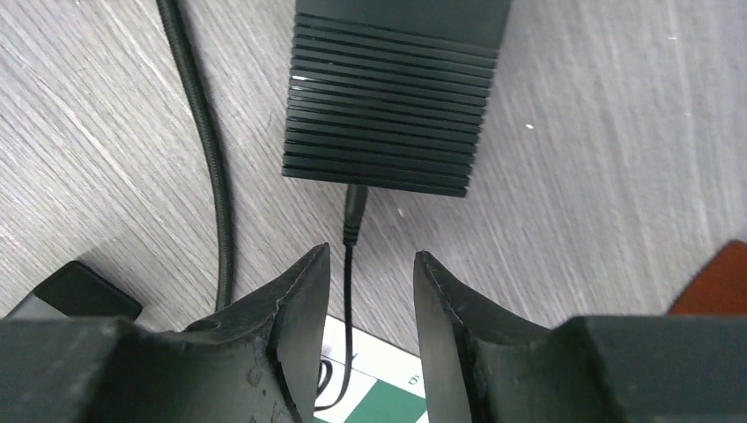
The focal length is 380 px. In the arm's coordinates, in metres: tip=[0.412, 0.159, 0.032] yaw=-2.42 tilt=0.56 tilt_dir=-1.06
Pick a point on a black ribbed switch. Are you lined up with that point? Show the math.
Black ribbed switch: at (393, 62)
Where the gripper would land: (362, 236)
Error right in the picture: about 0.007 m
Error up in the picture: about 0.070 m
Picture right, in the arm's axes = (cos(yaw), sin(yaw)) = (cos(-2.42), sin(-2.42)) = (-0.751, -0.661)
Picture up, in the arm's axes = (-sin(yaw), cos(yaw)) = (0.661, -0.751)
Move = error right * picture right + error up * picture up = 0.007 * (-0.751, -0.661) + 0.070 * (0.661, -0.751) = (0.041, -0.057) m
Goal = tip + move = (0.412, 0.159) + (0.041, -0.057) = (0.453, 0.102) m
Length of the move = sqrt(0.041^2 + (-0.057)^2) = 0.070 m
Lined up (within 0.02 m)? 0.070 >= 0.02, so no
